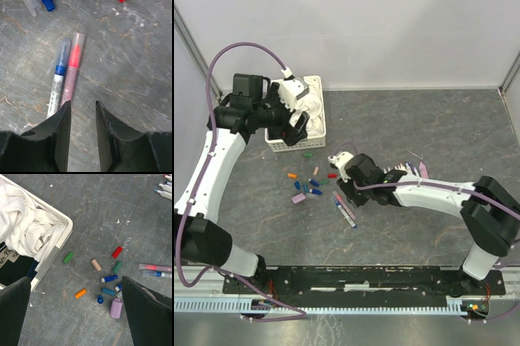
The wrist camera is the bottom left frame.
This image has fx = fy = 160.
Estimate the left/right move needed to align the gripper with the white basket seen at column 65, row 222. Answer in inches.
left: 0.9in
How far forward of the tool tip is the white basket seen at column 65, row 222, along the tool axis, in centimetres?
19.9cm
